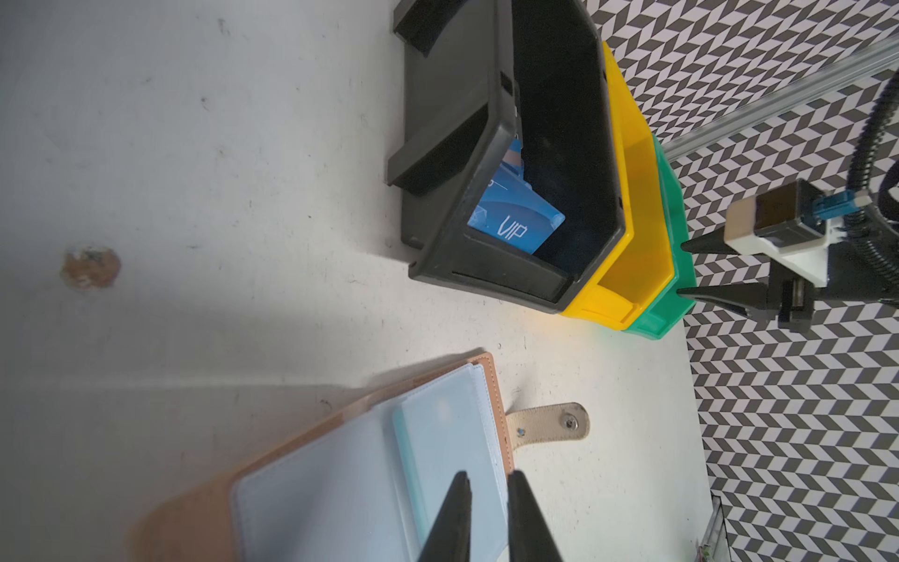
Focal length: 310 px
left-right and up-down from the gripper axis to the black bin @ column 491, row 53: Right by 0.6 cm, up by 11.2 cm
the yellow bin @ column 635, row 272 left-right offset from the jaws: Right by 15.4 cm
the black bin @ column 491, row 53 ahead of fingertips along the approach axis: 8.1 cm
the yellow bin @ column 635, row 272 forward separation from the fingertips along the gripper's pointing direction: 21.9 cm
